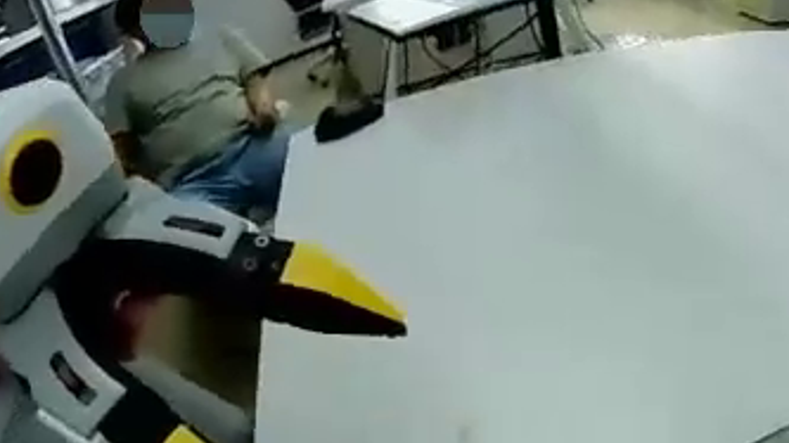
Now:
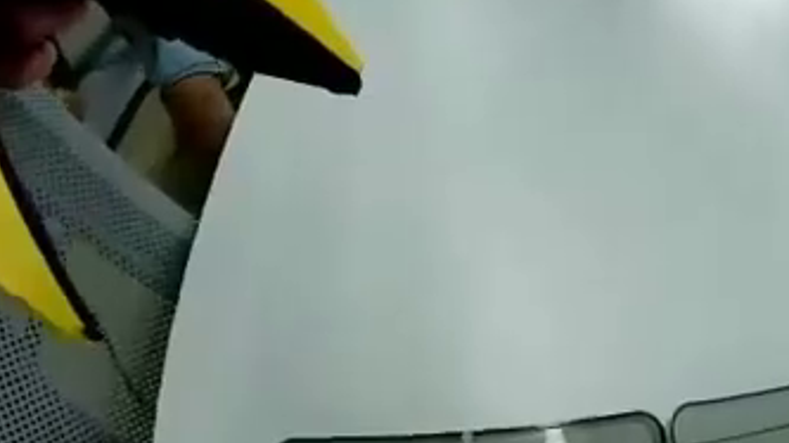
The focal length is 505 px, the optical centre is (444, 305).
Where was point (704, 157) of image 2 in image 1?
[649, 274]
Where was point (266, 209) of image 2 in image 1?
[306, 401]
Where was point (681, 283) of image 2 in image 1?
[640, 392]
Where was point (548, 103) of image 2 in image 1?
[513, 262]
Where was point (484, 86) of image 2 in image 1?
[458, 259]
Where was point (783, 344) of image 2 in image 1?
[735, 416]
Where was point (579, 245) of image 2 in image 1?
[554, 383]
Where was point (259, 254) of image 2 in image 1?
[308, 439]
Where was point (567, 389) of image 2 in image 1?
out of view
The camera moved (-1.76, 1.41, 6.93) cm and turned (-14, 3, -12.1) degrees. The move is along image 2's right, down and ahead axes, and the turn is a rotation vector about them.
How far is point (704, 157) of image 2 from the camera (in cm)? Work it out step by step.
Match in image 1: (649, 274)
Lens distortion: too large to triangulate
Depth ≈ 26.5 cm
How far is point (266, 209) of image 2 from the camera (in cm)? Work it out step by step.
Match in image 1: (306, 401)
Lens distortion: too large to triangulate
Depth ≈ 26.1 cm
